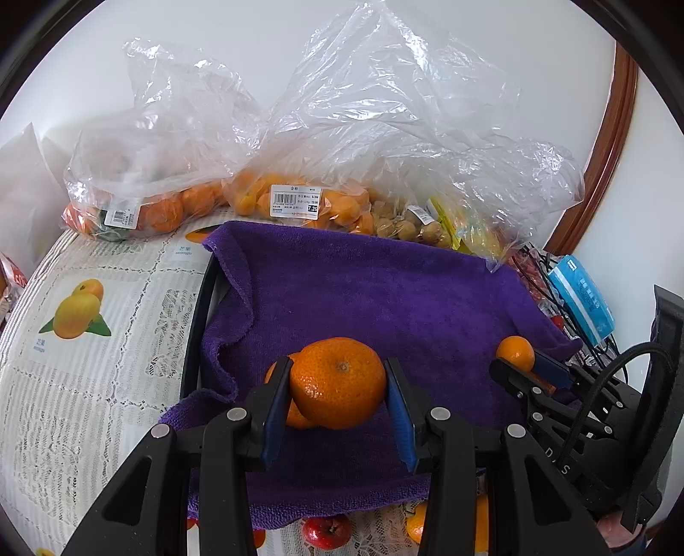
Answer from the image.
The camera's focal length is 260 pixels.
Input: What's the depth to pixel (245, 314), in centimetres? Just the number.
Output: 17.8
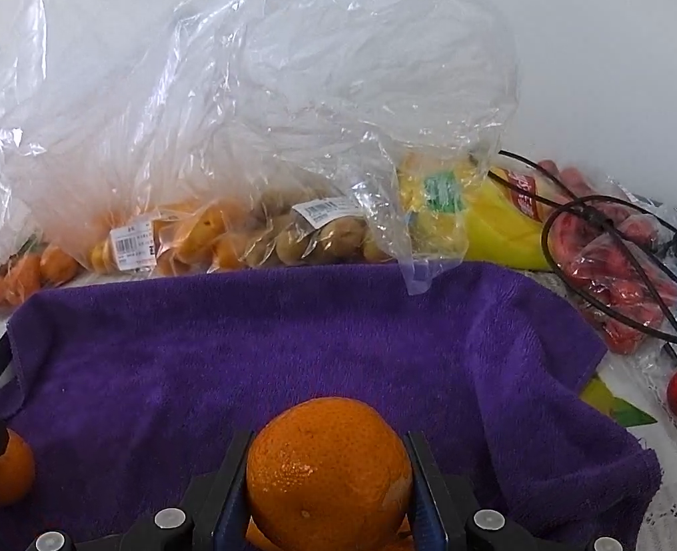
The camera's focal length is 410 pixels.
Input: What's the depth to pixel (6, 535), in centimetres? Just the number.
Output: 12.4
